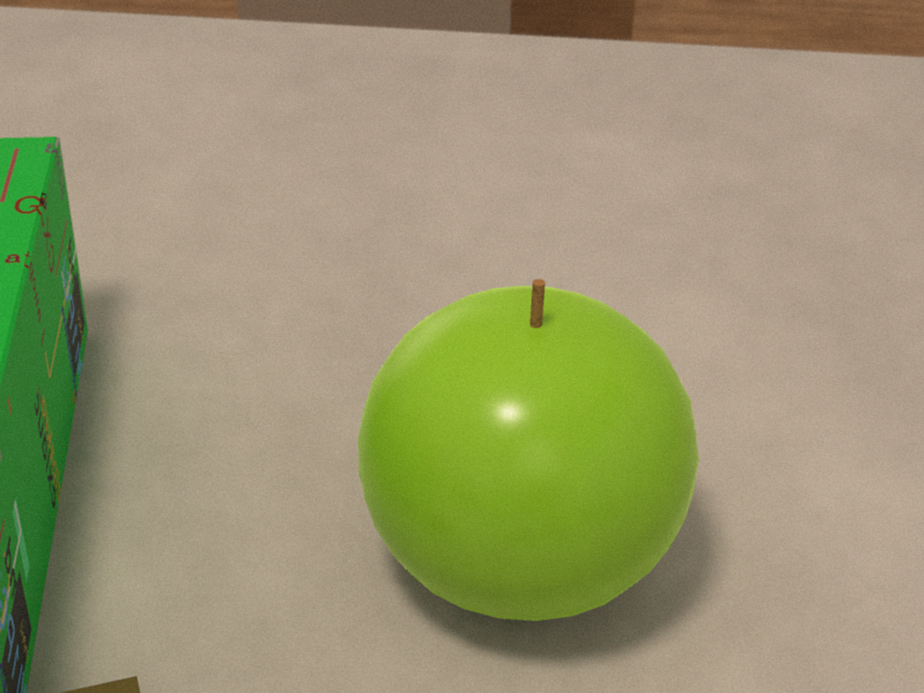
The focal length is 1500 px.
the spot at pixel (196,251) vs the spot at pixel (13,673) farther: spot at pixel (196,251)
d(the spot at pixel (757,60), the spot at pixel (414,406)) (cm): 30.8
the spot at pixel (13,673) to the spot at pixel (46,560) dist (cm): 4.3
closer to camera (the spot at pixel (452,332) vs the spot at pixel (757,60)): spot at pixel (452,332)
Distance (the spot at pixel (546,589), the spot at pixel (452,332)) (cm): 5.4
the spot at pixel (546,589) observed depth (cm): 29.4
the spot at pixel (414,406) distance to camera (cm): 29.5
